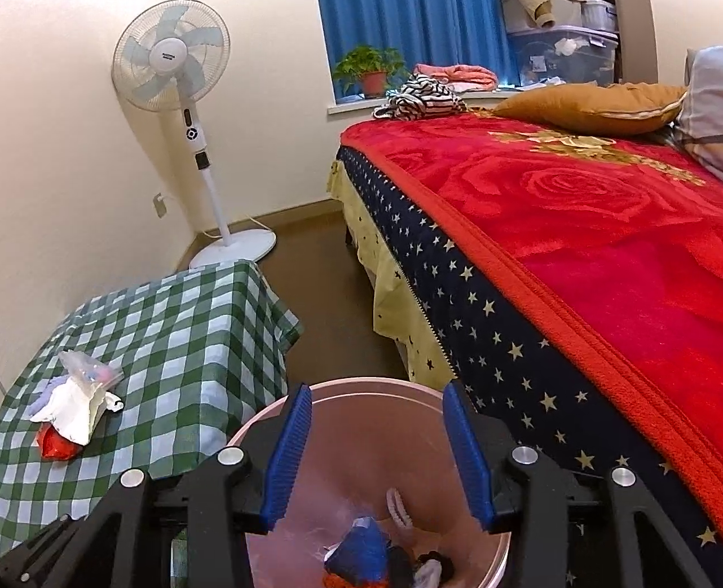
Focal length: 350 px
- distance from camera to the spot at (258, 109): 1293 millimeters
- the spot at (561, 184) z-depth: 289 millimeters
- farther from camera (the spot at (292, 365) vs the spot at (246, 337)): the spot at (292, 365)
- camera-to-spot at (320, 246) distance: 1378 millimeters
- the spot at (355, 421) depth value: 336 millimeters
